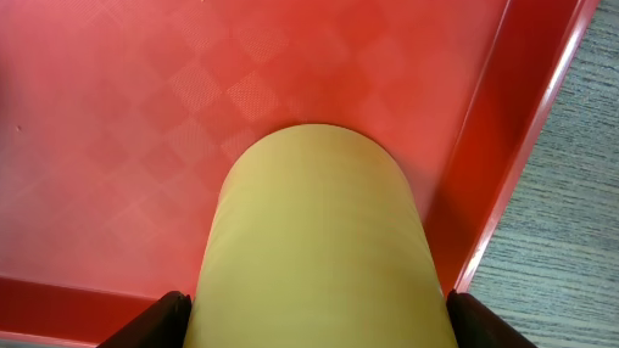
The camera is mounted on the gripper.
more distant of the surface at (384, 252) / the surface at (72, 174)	the surface at (72, 174)
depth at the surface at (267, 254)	8.8 centimeters
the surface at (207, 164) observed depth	12.8 centimeters
